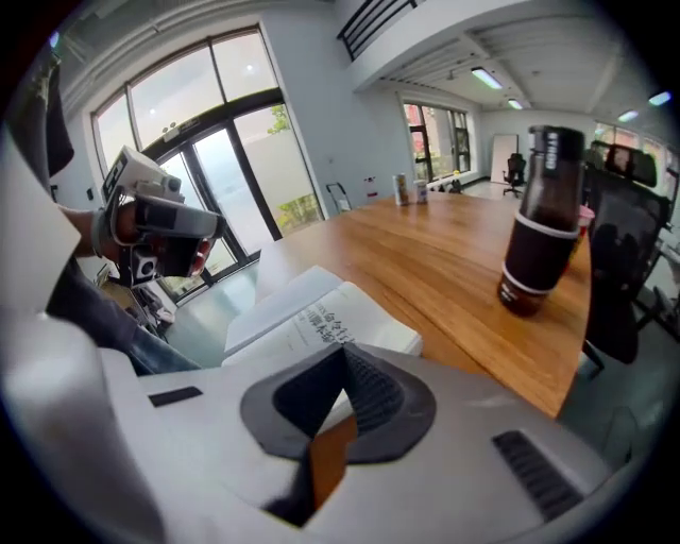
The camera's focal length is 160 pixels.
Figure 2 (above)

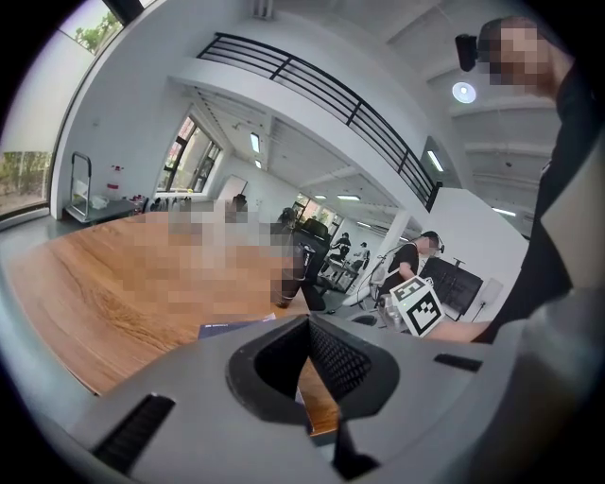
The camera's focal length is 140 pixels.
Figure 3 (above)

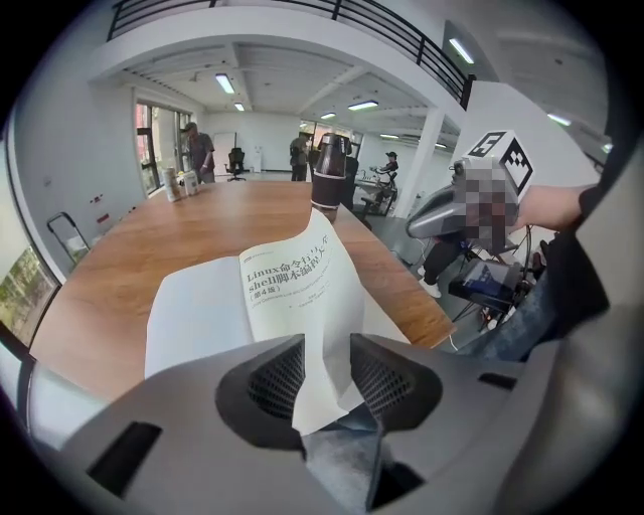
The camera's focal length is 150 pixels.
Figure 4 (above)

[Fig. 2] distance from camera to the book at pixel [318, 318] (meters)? 0.24 meters
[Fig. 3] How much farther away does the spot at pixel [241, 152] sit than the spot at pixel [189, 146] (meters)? 1.79 meters
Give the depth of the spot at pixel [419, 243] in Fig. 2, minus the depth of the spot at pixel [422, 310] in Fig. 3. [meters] 0.25 meters
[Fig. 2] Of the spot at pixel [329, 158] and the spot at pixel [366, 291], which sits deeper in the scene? The spot at pixel [329, 158]
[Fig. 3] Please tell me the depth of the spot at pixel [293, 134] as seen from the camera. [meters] 2.58 meters
